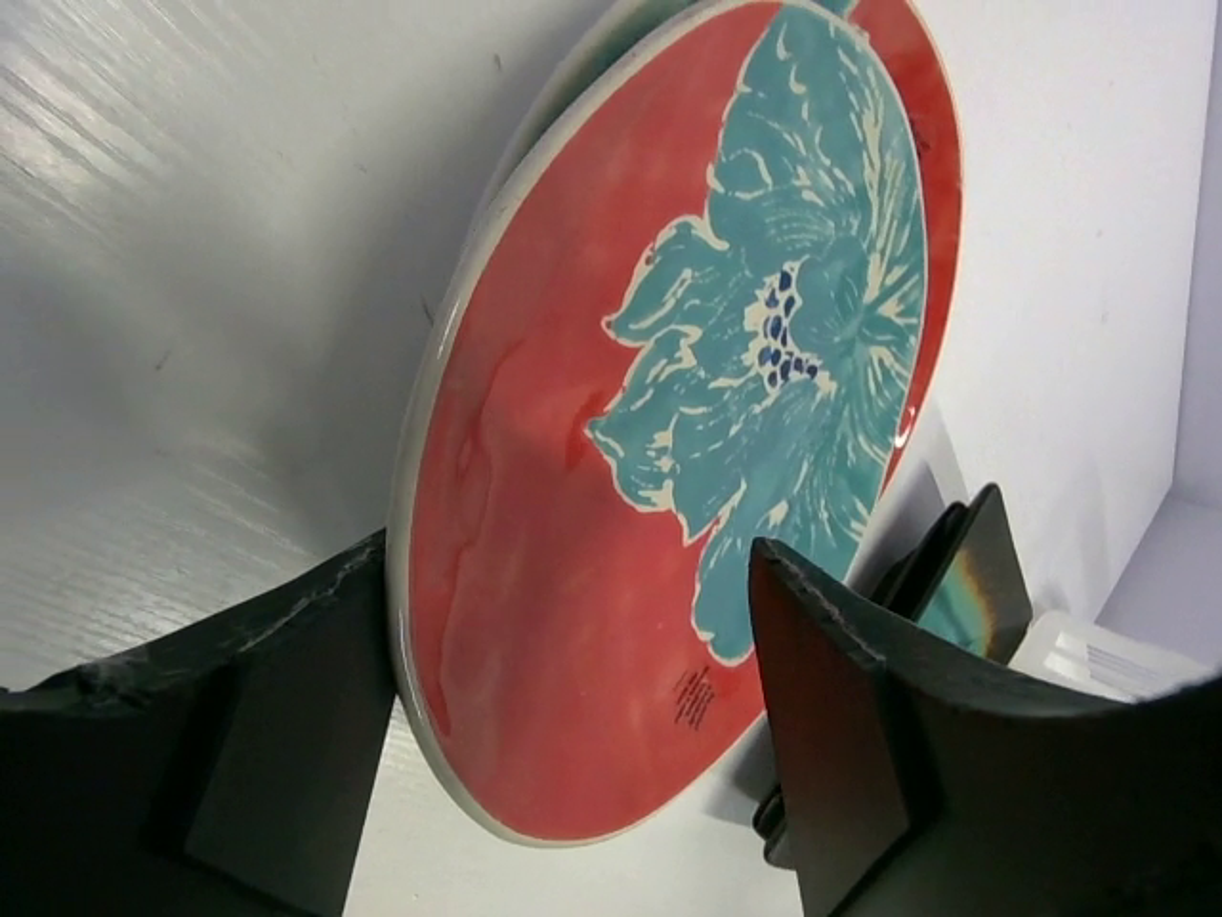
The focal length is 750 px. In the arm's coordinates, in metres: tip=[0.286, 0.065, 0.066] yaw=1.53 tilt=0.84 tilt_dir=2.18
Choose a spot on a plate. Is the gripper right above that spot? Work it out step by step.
Plate: at (669, 367)
Spot straight below the gripper: (439, 463)
Gap right in the image ≈ 0.050 m
Gap up in the image ≈ 0.021 m
Image right, in the arm's axes = (cos(yaw), sin(yaw)) = (cos(1.53), sin(1.53)) = (0.041, 0.999)
Image up, in the arm's axes = (-sin(yaw), cos(yaw)) = (-0.999, 0.041)
Move = gap right × image right + gap up × image up = 0.050 × (0.041, 0.999) + 0.021 × (-0.999, 0.041) = (-0.019, 0.051) m
Goal = tip + move = (0.286, 0.065) + (-0.019, 0.051) = (0.267, 0.116) m
Length of the move = √((-0.019)² + 0.051²) = 0.054 m
Lined up (within 0.02 m)? 0.054 ≥ 0.02, so no
